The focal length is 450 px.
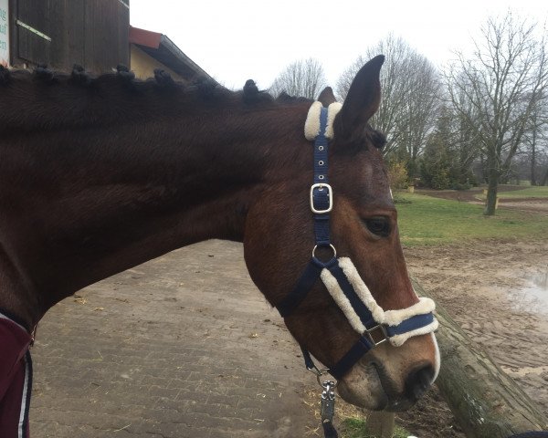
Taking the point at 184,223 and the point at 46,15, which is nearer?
the point at 184,223

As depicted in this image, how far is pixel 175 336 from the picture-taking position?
5484mm

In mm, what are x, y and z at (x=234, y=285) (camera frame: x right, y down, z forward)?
(-724, 1207, 8117)

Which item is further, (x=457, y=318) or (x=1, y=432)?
(x=457, y=318)

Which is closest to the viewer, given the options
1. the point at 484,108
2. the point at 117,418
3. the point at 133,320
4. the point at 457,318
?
the point at 117,418

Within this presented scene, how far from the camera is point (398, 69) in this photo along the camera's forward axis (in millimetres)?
37500

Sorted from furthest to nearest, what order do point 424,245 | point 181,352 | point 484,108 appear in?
point 484,108 > point 424,245 > point 181,352

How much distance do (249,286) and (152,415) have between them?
4445 mm

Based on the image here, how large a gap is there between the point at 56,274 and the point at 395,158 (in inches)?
1414

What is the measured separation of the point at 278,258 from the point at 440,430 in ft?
10.2

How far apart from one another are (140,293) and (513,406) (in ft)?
19.1

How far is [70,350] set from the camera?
4793mm

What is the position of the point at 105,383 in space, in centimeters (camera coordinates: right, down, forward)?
(-159, 155, 419)

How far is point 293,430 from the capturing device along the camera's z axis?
3.65 meters

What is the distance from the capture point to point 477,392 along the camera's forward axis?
2.70m

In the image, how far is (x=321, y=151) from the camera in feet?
5.44

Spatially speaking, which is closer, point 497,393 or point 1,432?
point 1,432

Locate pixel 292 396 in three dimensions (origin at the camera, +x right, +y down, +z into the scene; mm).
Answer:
(177, 1678, 4207)

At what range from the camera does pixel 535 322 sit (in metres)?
7.01

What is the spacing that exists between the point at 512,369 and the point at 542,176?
67164 mm

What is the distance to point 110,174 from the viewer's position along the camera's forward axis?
1.64 m

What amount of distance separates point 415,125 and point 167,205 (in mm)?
40413

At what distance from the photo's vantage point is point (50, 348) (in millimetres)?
4816
